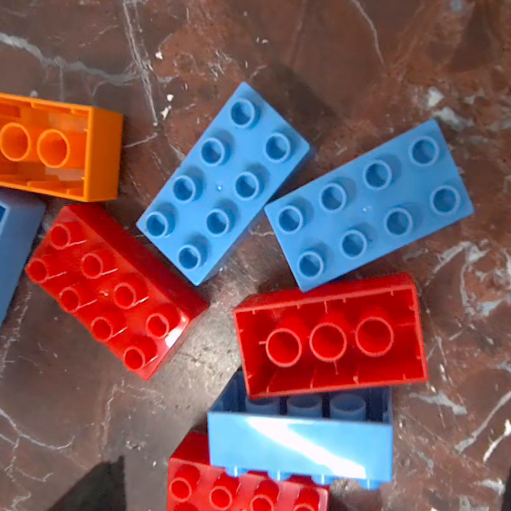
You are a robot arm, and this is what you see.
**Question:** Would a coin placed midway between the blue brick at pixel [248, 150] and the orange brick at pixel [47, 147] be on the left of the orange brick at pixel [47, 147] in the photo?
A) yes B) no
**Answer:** B

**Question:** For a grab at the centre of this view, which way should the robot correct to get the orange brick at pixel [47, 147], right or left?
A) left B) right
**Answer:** A

